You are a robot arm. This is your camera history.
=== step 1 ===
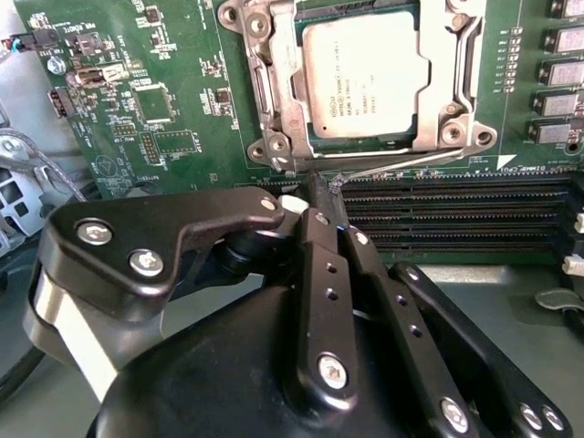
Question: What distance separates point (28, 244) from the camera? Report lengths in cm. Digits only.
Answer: 22.6

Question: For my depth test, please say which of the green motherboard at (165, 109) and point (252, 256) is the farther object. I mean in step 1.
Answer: green motherboard at (165, 109)

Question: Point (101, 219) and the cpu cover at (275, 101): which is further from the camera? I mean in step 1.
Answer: cpu cover at (275, 101)

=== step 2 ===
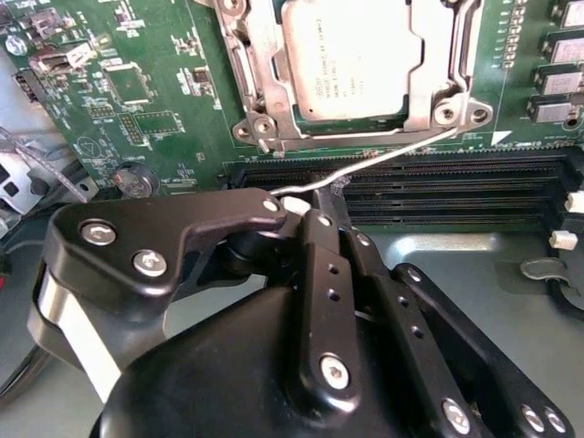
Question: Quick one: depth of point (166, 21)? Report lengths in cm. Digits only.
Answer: 13.1

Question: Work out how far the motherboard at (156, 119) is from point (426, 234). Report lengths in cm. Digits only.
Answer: 14.0

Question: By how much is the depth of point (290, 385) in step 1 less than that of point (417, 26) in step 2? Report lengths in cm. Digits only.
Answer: 5.1

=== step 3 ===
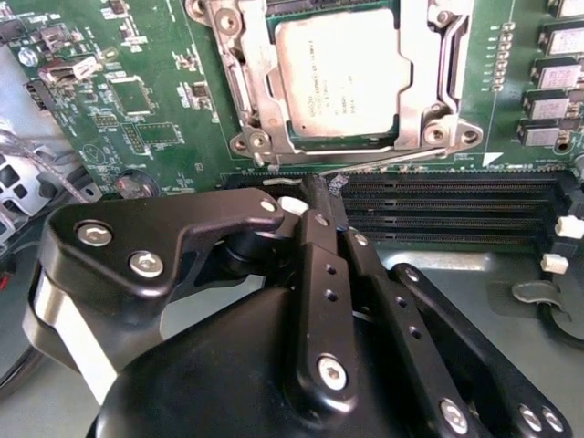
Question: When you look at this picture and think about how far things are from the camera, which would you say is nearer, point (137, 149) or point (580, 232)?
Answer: point (580, 232)

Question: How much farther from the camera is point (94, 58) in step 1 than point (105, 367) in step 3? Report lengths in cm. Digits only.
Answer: 9.4

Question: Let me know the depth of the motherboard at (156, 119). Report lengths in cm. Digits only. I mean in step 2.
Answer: 16.2

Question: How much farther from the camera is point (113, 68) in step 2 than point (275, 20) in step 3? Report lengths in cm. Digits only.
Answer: 3.0

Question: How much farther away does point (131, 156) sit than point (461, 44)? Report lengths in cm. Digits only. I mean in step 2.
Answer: 6.6

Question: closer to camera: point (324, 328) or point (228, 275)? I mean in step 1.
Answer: point (324, 328)

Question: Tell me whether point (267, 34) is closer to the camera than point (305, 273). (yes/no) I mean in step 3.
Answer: No

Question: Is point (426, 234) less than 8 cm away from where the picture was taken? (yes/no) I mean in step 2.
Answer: No

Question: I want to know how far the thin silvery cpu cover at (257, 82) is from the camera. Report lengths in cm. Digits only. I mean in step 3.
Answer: 13.3

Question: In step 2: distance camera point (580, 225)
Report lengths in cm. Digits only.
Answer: 13.7

